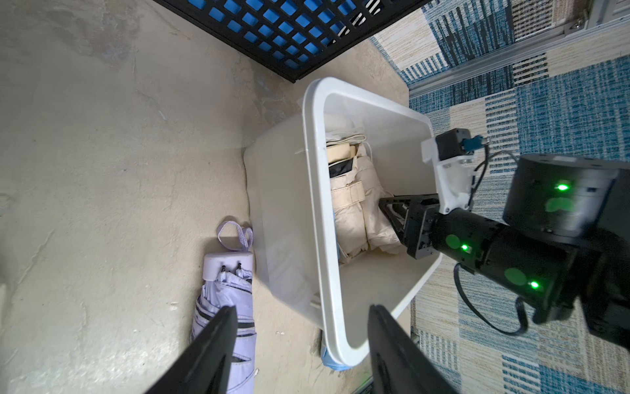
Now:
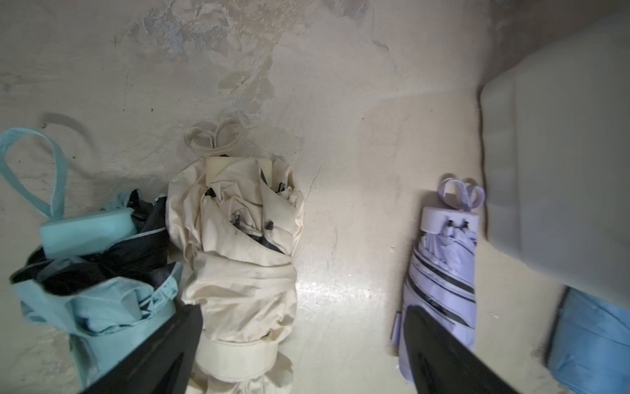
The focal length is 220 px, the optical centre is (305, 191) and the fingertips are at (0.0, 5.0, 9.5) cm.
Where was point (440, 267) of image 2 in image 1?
[215, 313]
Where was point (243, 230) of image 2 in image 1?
out of view
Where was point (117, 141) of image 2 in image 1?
out of view
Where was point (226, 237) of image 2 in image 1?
out of view
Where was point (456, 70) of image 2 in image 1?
[231, 130]
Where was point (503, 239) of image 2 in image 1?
[262, 276]
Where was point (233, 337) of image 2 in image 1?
out of view
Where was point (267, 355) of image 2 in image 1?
out of view
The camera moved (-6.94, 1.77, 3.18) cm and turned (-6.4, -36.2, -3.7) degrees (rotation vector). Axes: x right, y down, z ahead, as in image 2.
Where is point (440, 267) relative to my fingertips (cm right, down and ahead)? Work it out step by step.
Match in image 1: (215, 313)
Lens distortion: small
Corrected for the turn = (215, 313) rotated by (6.4, 36.2, 3.7) degrees = (354, 276)
Disparity in x = 354 - 440 = -86 px
Pixels from centre = 354 - 305 = 49 px
Depth = (focal length * move right - pixels from centre * move ahead) / disparity = (220 * (-6.94) - 49 * 3.18) / (-86) = (-1526.8 - 155.82) / (-86) = -1682.62 / (-86) = 19.6 cm
Right of the camera ~ 12.1 cm
Down from the camera ~ 6.4 cm
From the fingertips = (right, down, depth) - fingertips = (12.1, 6.4, 19.6) - (0.0, 5.0, 9.5) = (12.1, 1.4, 10.1) cm
Would the fingertips close on that exact spot? no
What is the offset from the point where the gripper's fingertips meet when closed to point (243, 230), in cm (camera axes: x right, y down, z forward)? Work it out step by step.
Match in image 1: out of view, so can't triangulate
Depth ~ 15.0 cm
Right of the camera ~ -4.2 cm
Down from the camera ~ 2.5 cm
From the fingertips = (right, down, depth) - fingertips = (-4.2, 2.5, 15.0) - (0.0, 5.0, 9.5) = (-4.2, -2.5, 5.5) cm
Would the fingertips close on that exact spot? no
